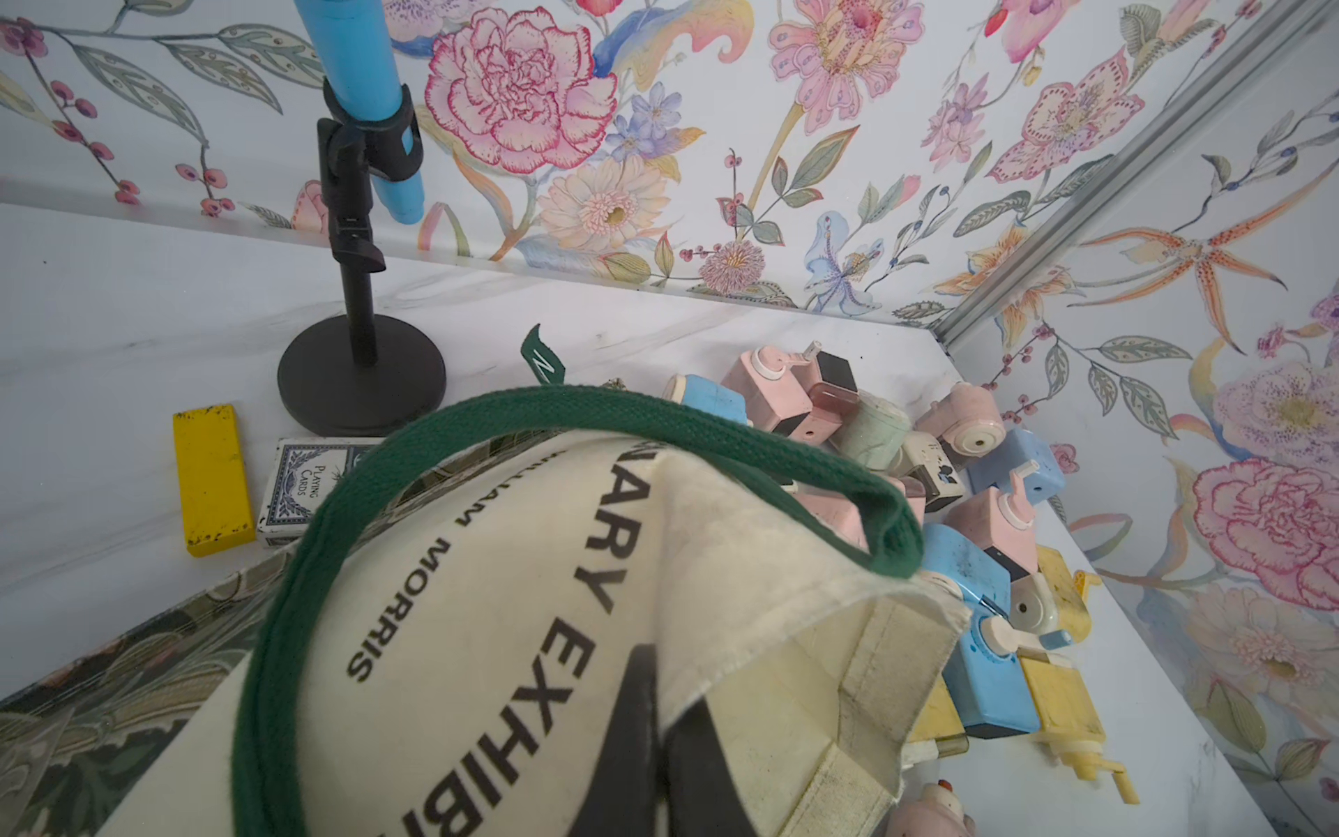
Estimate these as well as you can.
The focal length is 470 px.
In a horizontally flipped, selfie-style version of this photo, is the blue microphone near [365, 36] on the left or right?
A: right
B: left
A
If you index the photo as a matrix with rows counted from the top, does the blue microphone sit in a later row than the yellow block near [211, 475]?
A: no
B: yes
A
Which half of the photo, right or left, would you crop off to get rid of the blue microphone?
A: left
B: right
A
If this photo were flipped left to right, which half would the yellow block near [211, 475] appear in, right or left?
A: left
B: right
B
